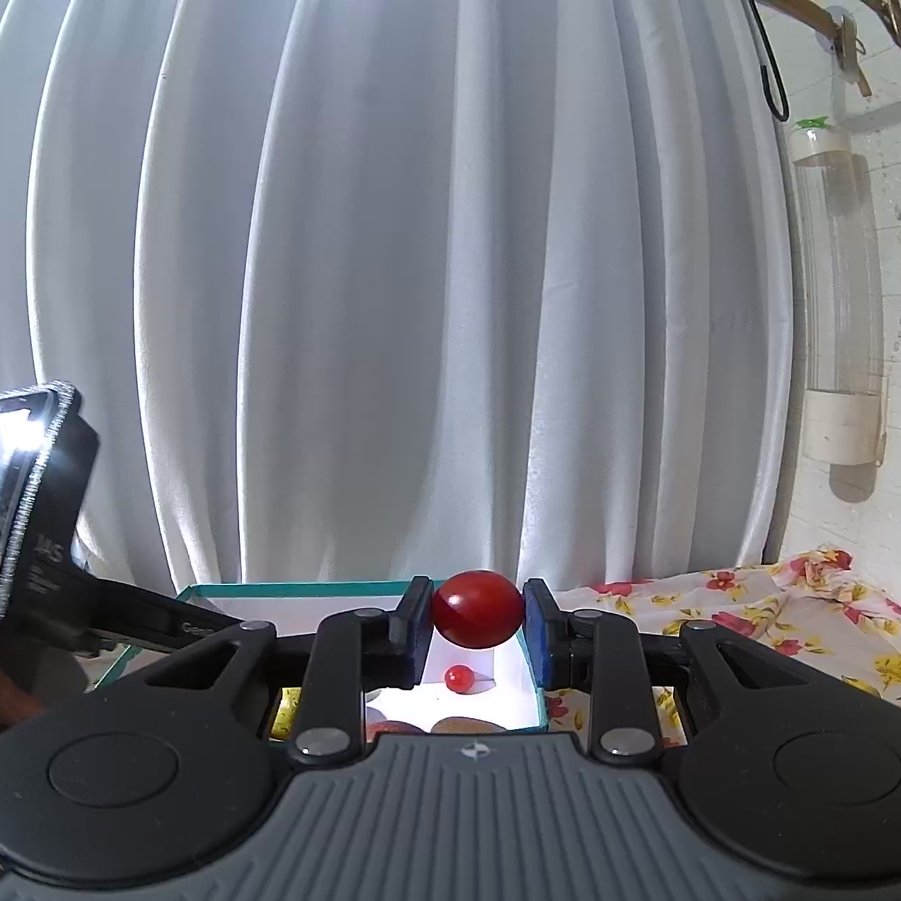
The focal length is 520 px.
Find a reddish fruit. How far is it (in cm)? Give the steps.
Position in the image: (477, 608)
Edge pixels: (477, 570), (477, 649)
Span in the image = 649 − 570 = 79 px
Actual span ≈ 2.1 cm
Distance from the camera = focal length × actual span / span in the image = 520 × 2.1 / 79 = 13.8 cm
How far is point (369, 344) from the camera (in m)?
0.549
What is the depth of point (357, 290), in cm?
53.0
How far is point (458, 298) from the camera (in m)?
0.551
